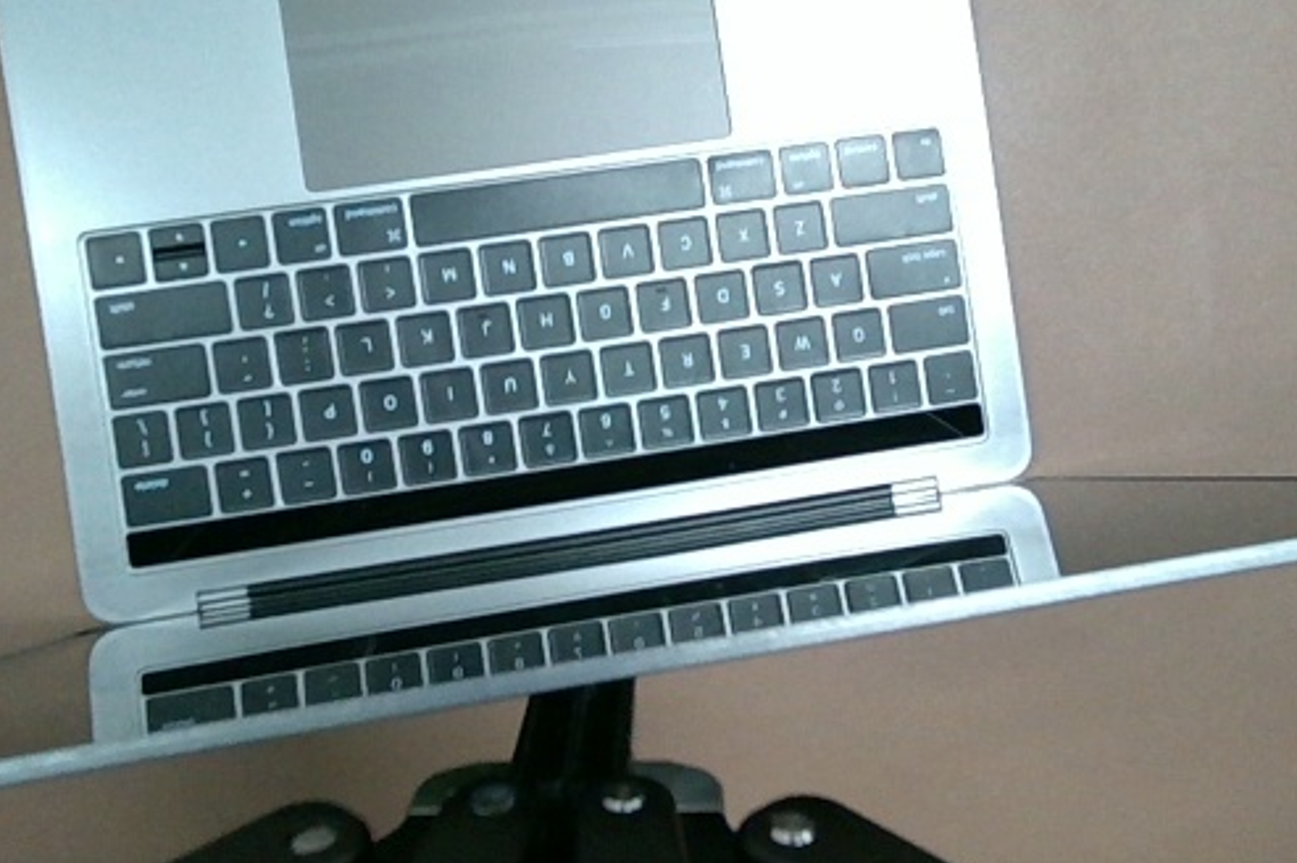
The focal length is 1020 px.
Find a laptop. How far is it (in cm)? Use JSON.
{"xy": [522, 274], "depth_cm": 31.8}
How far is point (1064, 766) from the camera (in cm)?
33.9
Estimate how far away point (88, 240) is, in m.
0.31
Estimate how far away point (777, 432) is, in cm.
32.6
